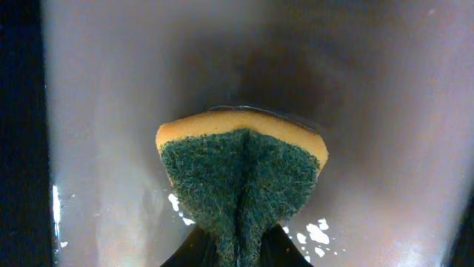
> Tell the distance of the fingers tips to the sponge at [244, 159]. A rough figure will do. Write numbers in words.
three centimetres
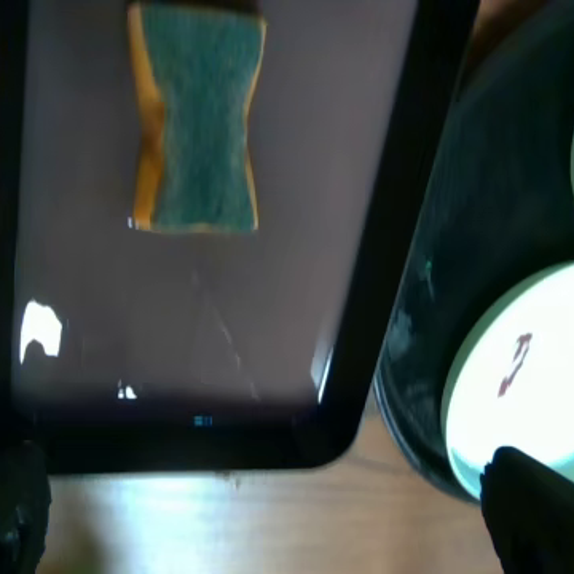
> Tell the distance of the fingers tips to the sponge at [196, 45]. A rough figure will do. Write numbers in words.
seventeen centimetres
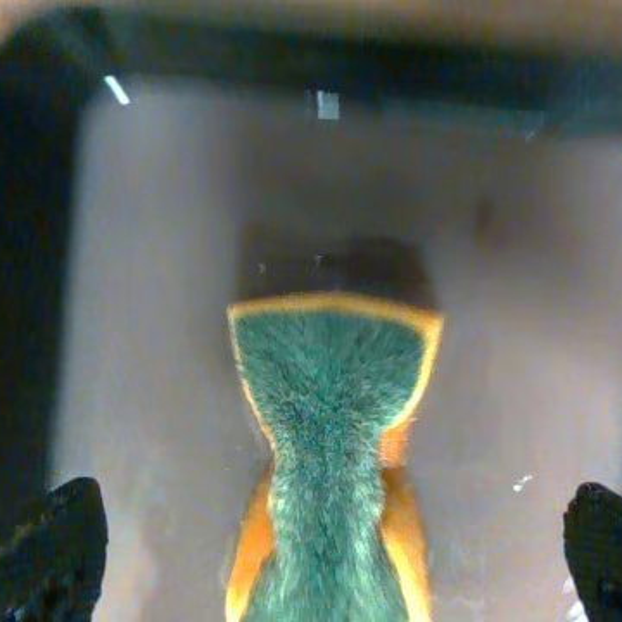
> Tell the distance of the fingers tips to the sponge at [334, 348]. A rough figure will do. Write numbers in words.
five centimetres
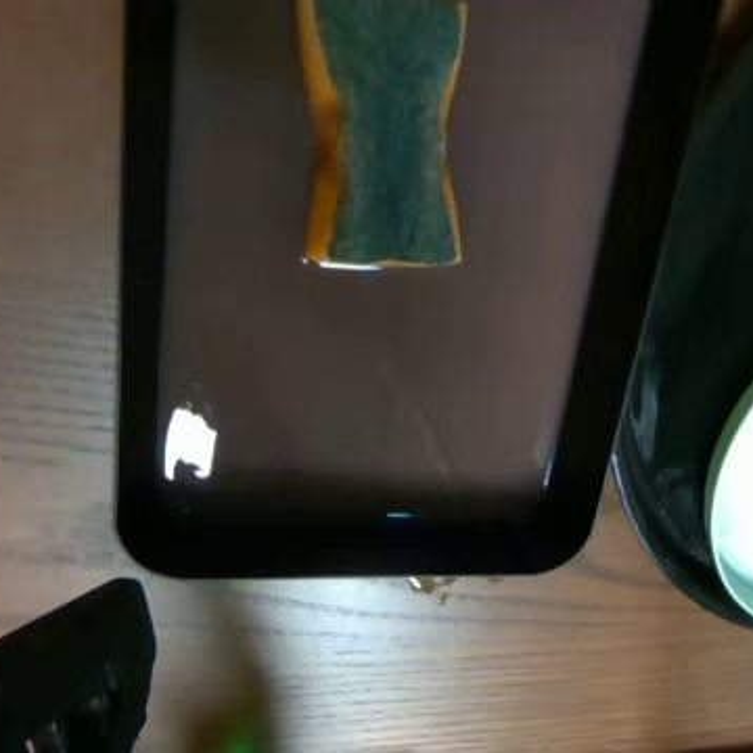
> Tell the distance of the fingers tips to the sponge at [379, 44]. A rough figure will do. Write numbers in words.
nineteen centimetres
